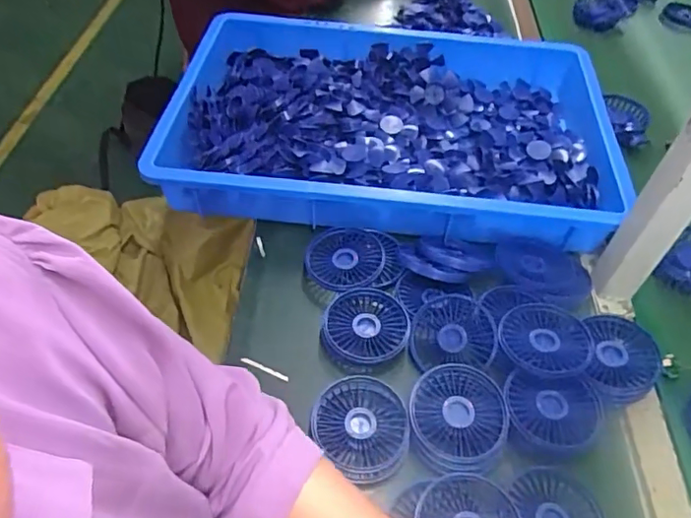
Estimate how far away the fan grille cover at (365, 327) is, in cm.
59.0
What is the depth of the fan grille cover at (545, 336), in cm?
55.3
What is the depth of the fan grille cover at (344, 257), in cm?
63.6
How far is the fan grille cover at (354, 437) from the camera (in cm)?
52.0
